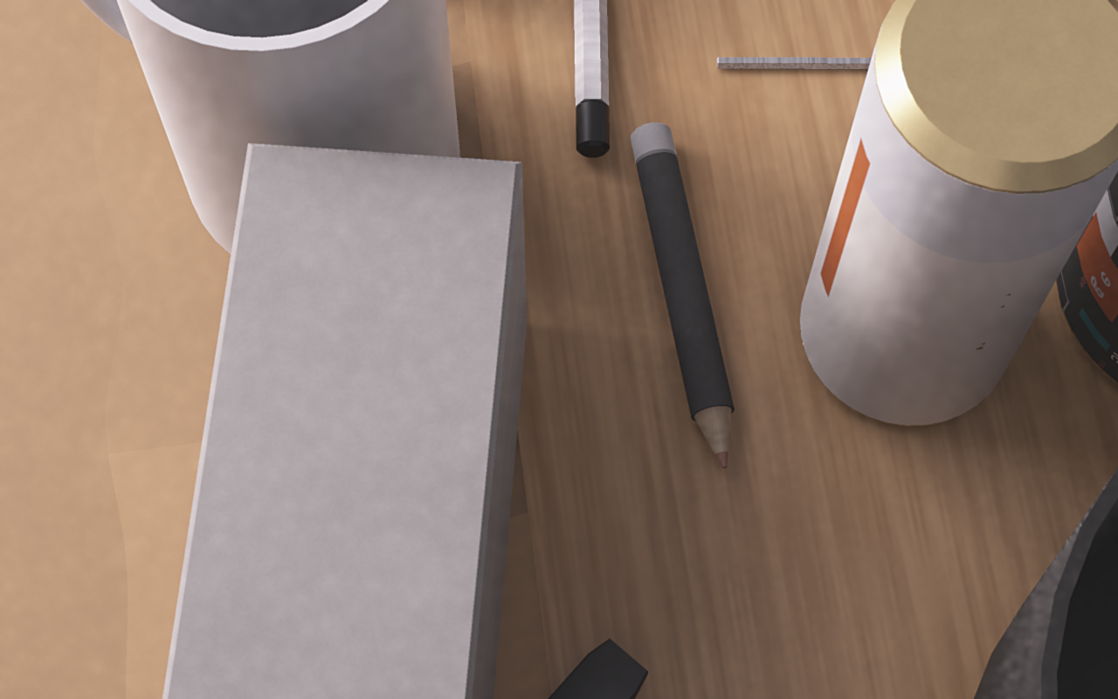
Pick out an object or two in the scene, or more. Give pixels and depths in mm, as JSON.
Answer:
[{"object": "can", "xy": [959, 198], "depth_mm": 377}]

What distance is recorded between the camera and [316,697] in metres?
0.375

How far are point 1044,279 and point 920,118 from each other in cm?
6.4

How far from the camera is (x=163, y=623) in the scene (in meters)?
0.471

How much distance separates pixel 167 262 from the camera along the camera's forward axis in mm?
507

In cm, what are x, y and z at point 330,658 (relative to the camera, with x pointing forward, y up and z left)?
(37.8, -5.9, 4.4)

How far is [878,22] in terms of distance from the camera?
53.5cm

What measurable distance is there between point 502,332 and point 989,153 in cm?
10.4

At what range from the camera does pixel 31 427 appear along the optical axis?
0.490m

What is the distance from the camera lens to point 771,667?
467mm

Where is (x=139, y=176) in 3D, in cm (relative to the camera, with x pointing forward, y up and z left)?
(51.7, 4.5, 11.0)

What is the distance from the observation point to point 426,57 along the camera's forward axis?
0.442 metres

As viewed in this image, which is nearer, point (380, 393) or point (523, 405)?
point (380, 393)

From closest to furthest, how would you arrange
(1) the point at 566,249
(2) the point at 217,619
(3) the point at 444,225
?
1. (2) the point at 217,619
2. (3) the point at 444,225
3. (1) the point at 566,249

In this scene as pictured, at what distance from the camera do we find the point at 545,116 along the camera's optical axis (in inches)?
20.61

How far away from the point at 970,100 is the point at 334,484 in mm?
144

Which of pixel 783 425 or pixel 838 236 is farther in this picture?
pixel 783 425
